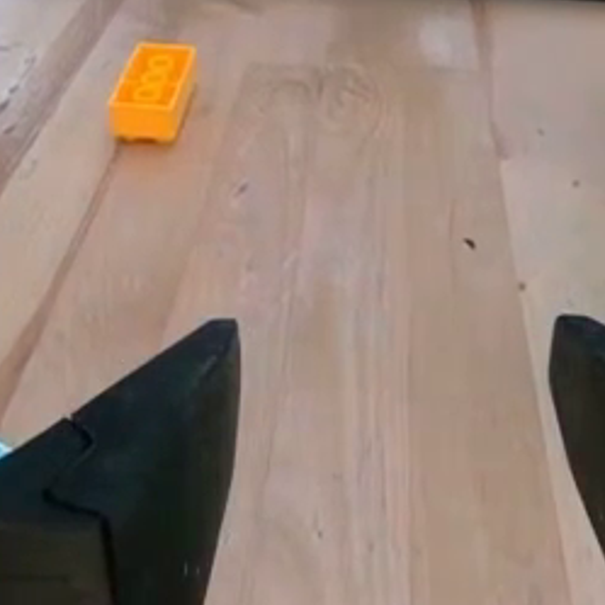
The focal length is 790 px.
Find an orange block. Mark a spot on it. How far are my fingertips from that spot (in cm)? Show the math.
Where the fingertips would meet: at (392, 348), depth ≈ 10.9 cm
Orange block: at (149, 103), depth ≈ 39.2 cm
Forward = object depth − fingertip depth = 39.2 − 10.9 = 28.3 cm
Right of the fingertips ≈ -9.4 cm
Down from the fingertips ≈ -7.4 cm
Straight-line distance = √(forward² + right² + down²) = √(28.3² + (-9.4)² + (-7.4)²) = 30.7 cm
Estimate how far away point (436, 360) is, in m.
0.297
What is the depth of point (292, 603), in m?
0.225
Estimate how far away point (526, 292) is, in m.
0.328
